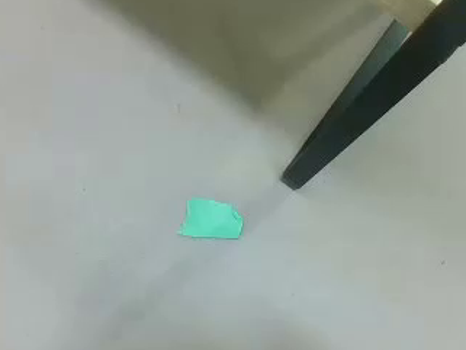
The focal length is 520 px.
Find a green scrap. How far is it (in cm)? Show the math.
Pixel: (211, 220)
Endpoints: (184, 217), (242, 223)
Apparent size = sqrt((242 - 184)^2 + (223 - 217)^2) = 58 px
Physical size: about 2.9 cm
Depth = focal length * physical size / apparent size = 520 * 2.9 / 58 = 26.0 cm
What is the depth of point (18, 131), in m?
0.257
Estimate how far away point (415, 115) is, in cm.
28.4
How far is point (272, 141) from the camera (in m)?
0.271
